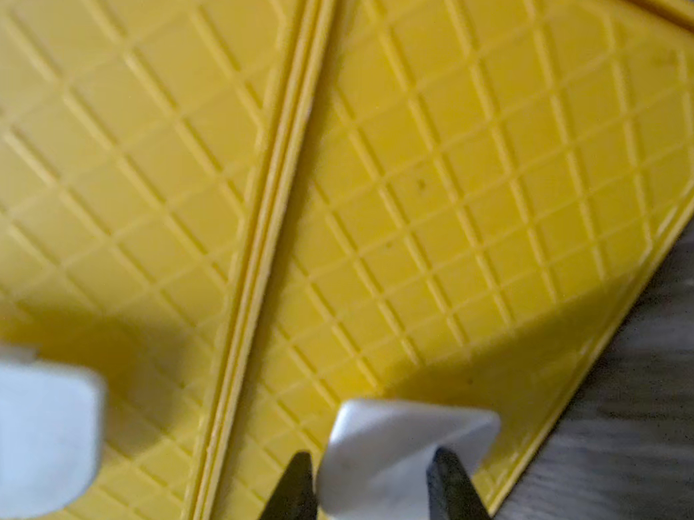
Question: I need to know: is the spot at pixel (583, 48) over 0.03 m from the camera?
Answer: yes

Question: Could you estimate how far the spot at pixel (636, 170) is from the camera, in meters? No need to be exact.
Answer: ~0.07 m

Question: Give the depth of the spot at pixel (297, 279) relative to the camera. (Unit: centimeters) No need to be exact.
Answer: ~8 cm

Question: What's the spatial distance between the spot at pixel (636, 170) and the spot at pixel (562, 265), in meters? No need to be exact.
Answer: ~0.02 m

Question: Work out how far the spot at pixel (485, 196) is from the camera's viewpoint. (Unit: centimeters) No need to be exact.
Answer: ~7 cm

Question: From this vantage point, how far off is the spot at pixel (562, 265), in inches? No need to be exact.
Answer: ~3 in

